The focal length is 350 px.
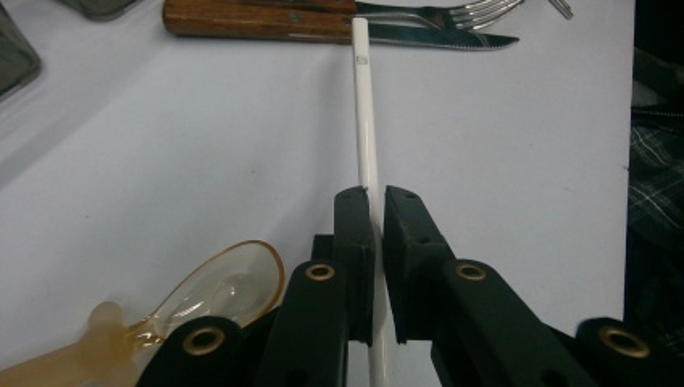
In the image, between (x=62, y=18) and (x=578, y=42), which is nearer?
(x=62, y=18)

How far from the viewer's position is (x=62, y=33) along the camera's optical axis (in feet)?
0.529

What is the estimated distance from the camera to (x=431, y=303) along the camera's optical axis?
77 millimetres

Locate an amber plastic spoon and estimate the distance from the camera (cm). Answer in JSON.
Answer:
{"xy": [200, 291], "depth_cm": 11.1}

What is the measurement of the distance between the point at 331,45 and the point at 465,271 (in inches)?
6.15

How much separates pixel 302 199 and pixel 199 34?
0.328ft

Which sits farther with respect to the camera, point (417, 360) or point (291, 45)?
point (291, 45)

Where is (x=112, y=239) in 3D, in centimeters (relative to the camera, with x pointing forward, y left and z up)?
(12.4, 8.2, -1.6)

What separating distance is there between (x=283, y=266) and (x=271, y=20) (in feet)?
0.403

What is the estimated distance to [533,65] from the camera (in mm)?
216

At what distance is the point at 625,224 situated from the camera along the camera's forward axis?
171mm

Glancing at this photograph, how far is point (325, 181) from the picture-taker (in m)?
0.151

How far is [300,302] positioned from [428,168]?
0.117 m

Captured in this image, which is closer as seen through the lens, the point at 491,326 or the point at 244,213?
the point at 491,326

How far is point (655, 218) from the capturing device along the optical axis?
258 millimetres

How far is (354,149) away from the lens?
0.162 metres

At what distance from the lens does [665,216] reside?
259 millimetres

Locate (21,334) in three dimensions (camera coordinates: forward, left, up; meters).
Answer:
(0.107, 0.098, -0.043)
